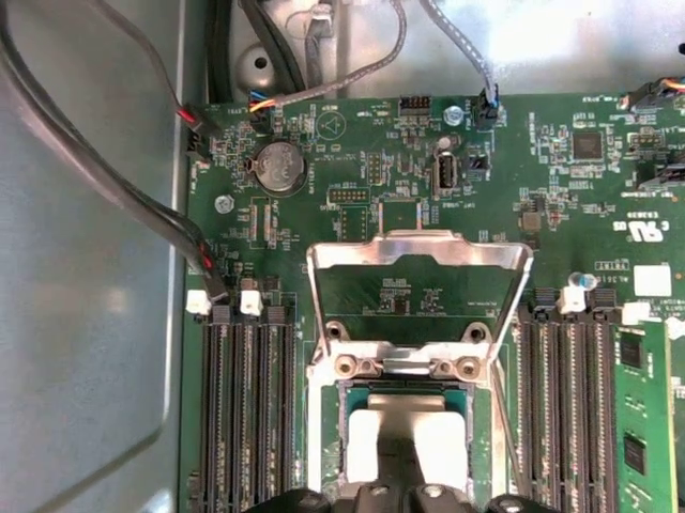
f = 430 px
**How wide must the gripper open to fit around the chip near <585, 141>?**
1.1 cm

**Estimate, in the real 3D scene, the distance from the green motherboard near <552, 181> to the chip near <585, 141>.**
2.1 cm

